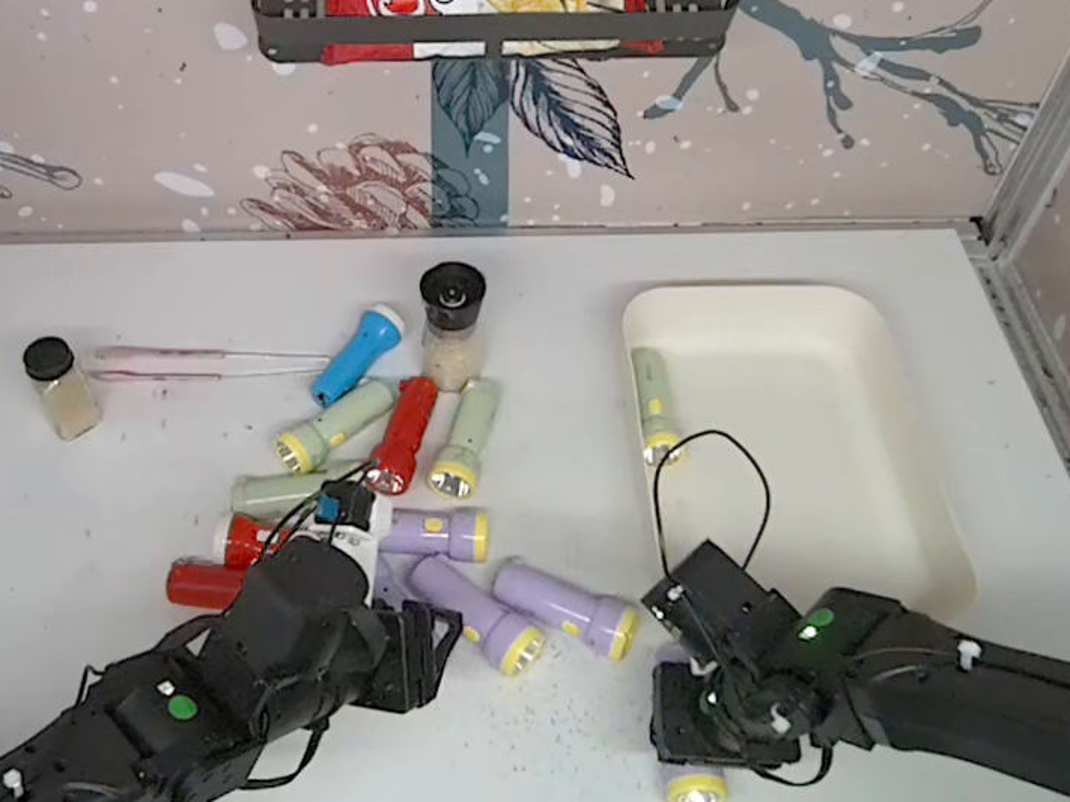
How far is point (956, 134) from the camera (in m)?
1.19
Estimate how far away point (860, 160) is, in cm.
121.5
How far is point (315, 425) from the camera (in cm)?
103.1
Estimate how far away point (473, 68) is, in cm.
113.3
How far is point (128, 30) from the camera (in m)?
1.08
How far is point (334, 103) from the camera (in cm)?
115.8
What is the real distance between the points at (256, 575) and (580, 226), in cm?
76.2
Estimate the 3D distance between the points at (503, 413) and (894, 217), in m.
0.57
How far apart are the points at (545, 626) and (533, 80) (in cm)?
55.8
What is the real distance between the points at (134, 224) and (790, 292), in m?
0.73
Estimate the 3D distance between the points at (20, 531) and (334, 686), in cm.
45.5
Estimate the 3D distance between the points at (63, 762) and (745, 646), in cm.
40.4
